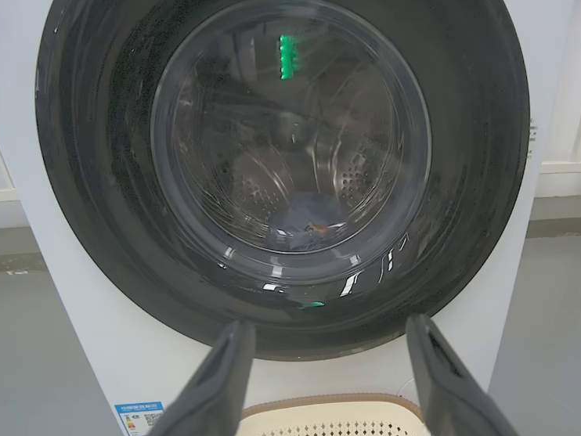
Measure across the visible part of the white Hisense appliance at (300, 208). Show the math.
Actual size ≈ 55.8 cm
Edges: (24, 208), (530, 208)
Size in pixels = 530 - 24 = 506 px
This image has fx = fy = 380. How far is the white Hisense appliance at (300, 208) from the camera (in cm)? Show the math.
Depth = focal length · actual size / size in pixels = 380 · 55.8 / 506 = 41.9 cm
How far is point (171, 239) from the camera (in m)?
0.41
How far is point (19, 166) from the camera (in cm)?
36.3
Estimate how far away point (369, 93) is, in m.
0.39
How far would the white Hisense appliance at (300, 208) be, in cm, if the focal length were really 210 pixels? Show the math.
Depth = focal length · actual size / size in pixels = 210 · 55.8 / 506 = 23.2 cm
